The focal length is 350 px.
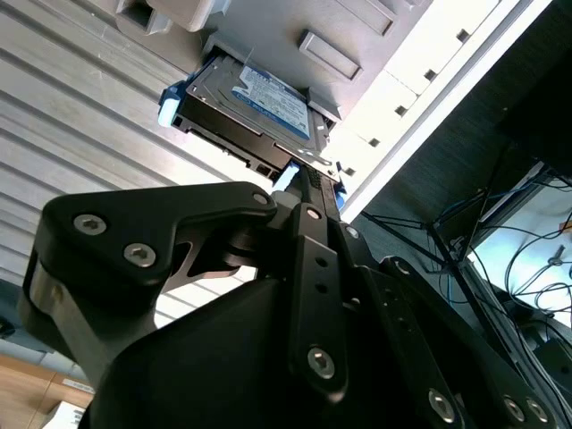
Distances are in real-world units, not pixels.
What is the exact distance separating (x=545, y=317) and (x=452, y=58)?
5.438 ft

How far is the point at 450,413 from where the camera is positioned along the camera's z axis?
0.209 feet

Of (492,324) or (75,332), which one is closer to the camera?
(75,332)

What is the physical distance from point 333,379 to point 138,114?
0.35 m

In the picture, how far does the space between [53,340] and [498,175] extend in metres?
1.41

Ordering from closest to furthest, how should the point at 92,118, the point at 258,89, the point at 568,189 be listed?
1. the point at 258,89
2. the point at 92,118
3. the point at 568,189

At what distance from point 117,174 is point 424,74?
1.078ft

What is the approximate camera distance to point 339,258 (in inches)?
4.34

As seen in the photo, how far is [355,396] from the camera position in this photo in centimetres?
6.7

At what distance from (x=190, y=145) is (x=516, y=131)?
3.733 ft

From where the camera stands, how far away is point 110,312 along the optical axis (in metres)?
0.07

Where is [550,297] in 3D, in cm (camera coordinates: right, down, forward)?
(110.0, 35.1, 144.6)

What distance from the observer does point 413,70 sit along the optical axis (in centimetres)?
32.3

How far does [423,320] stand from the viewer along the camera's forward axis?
0.10 metres

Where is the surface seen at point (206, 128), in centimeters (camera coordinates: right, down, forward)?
(-4.3, -4.6, 19.4)

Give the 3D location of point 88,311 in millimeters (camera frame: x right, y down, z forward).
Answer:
(-39, 20, 69)

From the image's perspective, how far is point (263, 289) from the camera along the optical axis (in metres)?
0.09

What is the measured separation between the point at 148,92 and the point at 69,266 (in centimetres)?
30.7

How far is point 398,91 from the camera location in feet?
1.10

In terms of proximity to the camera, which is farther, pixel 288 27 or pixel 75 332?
pixel 288 27

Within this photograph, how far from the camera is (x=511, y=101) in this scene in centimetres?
114.4

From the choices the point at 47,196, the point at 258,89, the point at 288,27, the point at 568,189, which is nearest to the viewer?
the point at 258,89

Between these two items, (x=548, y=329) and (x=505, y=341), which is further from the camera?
(x=548, y=329)
